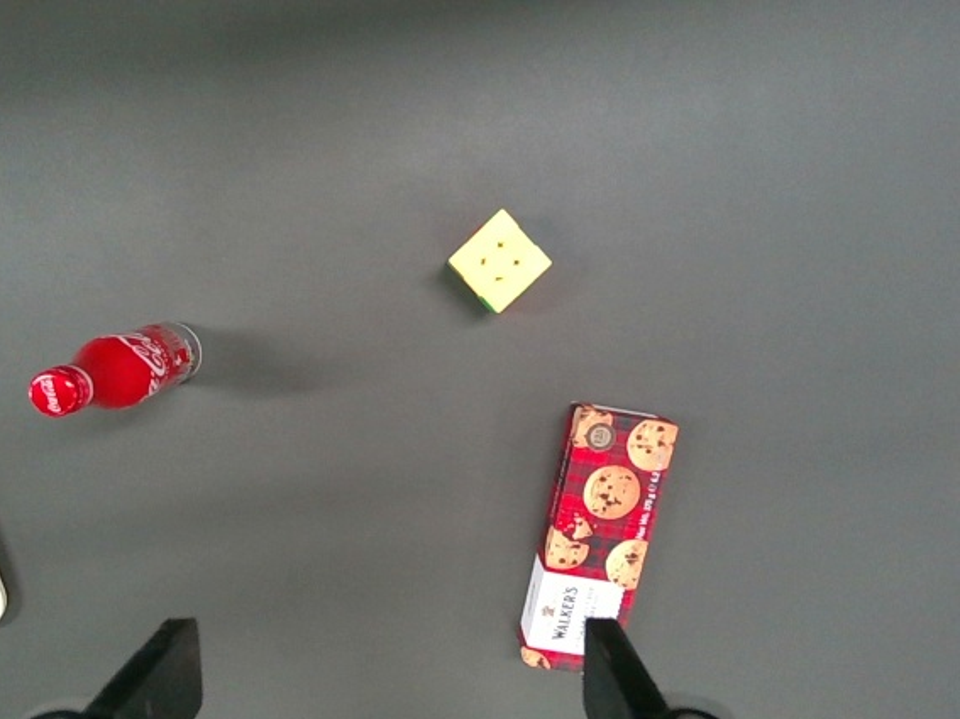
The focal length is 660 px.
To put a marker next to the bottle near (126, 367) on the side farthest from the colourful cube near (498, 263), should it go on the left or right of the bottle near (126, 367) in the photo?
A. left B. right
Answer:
A. left
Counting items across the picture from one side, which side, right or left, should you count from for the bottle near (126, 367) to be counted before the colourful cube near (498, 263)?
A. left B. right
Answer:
A. left
